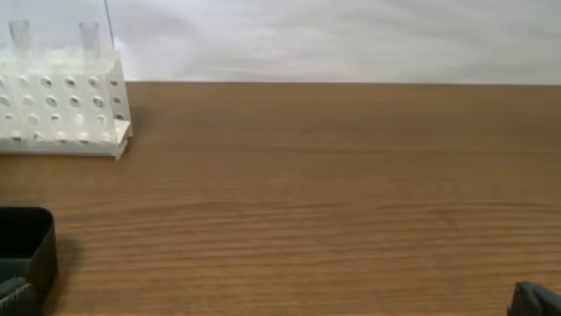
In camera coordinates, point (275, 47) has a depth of 0.617 m.
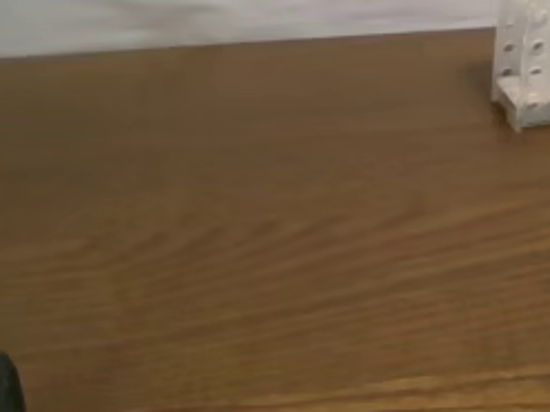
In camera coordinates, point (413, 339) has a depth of 0.338 m.
